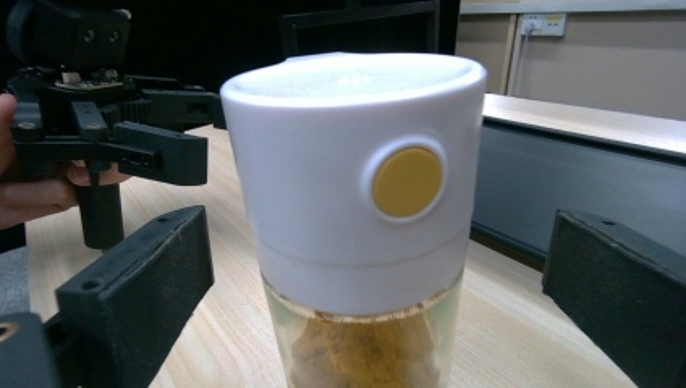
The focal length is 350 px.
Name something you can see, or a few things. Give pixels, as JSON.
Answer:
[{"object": "spice jar", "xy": [356, 201]}]

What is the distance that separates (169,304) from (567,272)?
0.09 m

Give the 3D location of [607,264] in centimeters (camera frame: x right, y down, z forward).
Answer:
(5.4, 1.4, 7.1)

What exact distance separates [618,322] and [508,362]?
10.6 centimetres

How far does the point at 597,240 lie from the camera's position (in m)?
0.07

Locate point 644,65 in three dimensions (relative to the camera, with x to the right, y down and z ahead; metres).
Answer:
(0.998, -0.425, 1.154)

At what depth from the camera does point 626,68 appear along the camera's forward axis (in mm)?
1187

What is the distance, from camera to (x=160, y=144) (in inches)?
7.93

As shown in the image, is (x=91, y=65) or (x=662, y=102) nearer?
(x=91, y=65)

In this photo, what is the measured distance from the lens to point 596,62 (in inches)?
48.51

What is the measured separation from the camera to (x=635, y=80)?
1.19 metres

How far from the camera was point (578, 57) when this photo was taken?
1258mm

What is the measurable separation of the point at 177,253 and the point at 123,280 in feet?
0.05

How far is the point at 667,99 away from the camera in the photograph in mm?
1161

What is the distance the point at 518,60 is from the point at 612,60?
0.998 feet

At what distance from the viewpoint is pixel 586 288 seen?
7.7 centimetres

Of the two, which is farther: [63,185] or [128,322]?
[63,185]

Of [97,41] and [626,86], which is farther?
[626,86]
